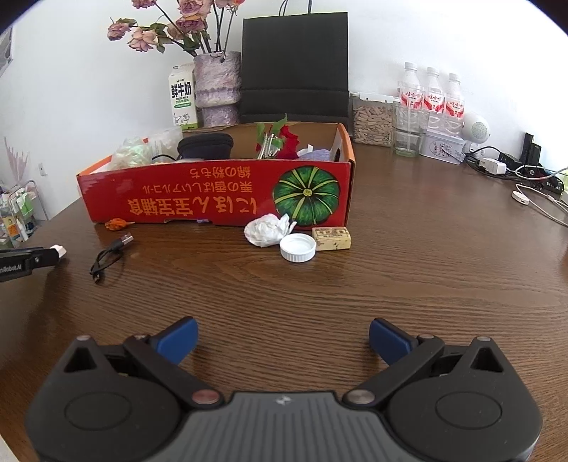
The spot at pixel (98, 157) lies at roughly 0.88 meters from the camera.
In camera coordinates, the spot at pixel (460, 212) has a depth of 0.29 meters.
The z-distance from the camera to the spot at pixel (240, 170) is 0.22 meters.
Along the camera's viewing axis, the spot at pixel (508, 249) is 0.23 meters out.
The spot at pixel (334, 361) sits 0.14 meters from the camera.
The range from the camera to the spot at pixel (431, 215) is 0.29 meters.
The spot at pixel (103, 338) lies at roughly 0.15 meters from the camera.
